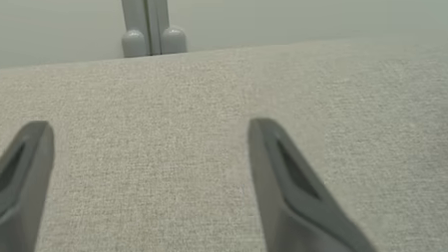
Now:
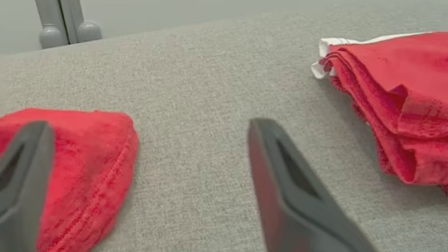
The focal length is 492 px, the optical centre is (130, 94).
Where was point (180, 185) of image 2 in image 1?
hidden
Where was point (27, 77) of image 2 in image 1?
[125, 89]
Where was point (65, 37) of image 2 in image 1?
[148, 41]
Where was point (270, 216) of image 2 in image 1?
on the gripper
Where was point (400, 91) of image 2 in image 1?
out of view
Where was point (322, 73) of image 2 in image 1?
out of view
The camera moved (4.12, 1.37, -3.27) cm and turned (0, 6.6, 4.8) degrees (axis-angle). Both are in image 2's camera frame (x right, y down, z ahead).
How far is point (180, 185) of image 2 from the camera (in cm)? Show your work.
In image 1: hidden, so can't triangulate
Depth by eye ≈ 30.5 cm
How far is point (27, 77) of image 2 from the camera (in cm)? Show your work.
In image 1: (125, 89)
Lens distortion: small
Corrected for the turn = (125, 89) rotated by (0, -6.6, -4.8) degrees = (68, 92)
Disparity in x = 68 - 27 = 41 px
Pixels from centre = 68 - 130 = -62 px
Depth = (focal length · move right - pixels from centre · move ahead) / disparity = (492 · 4.12 - (-62) · (-3.27)) / 41 = (2027.04 - 202.74) / 41 = 1824.3 / 41 = 44.5 cm
